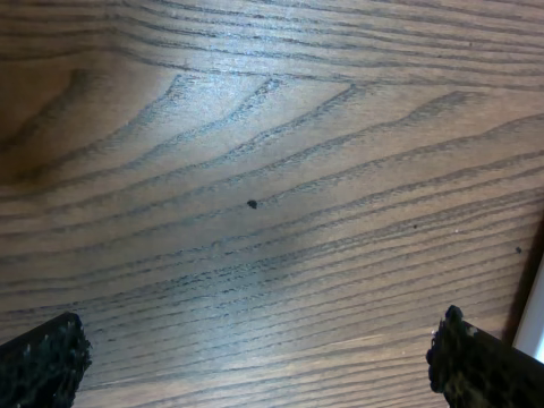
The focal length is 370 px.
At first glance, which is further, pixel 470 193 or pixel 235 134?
pixel 470 193

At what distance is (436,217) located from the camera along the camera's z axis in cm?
17.3

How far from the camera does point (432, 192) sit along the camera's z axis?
167 mm

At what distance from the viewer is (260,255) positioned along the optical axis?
0.150m

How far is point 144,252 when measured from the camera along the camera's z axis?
13.5cm

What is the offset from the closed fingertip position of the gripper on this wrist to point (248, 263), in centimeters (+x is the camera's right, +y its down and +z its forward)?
(-0.7, -1.0, 5.5)

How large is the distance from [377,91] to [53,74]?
11.2cm

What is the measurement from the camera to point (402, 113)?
0.493 ft

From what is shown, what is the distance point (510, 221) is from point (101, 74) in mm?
198

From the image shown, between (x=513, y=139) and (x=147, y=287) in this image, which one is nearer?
(x=147, y=287)

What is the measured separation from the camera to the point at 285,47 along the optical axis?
128mm

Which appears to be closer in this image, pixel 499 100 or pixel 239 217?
pixel 239 217

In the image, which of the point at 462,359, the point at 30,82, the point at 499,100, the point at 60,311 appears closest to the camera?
the point at 462,359

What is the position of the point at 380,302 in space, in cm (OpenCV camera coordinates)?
(5.2, 4.7, 17.8)

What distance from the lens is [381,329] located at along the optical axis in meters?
0.184

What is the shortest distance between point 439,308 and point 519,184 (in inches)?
2.93

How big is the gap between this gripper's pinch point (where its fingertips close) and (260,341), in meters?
0.074

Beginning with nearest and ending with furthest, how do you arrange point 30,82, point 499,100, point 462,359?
1. point 462,359
2. point 30,82
3. point 499,100

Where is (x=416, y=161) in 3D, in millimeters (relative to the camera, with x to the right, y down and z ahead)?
(62, -18, 160)

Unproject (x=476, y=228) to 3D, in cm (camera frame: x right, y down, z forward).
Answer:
(10.2, 1.2, 18.3)

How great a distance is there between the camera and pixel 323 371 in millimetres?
181

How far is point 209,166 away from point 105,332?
0.076 meters

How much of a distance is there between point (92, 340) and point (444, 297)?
167mm

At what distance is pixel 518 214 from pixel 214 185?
0.519 feet

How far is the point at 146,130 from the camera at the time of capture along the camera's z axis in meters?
0.122

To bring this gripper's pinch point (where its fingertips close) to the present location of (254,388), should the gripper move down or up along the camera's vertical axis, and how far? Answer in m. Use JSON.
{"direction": "down", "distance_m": 0.052}

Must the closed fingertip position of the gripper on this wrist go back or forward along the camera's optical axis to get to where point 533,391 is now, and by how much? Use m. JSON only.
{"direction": "back", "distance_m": 0.030}
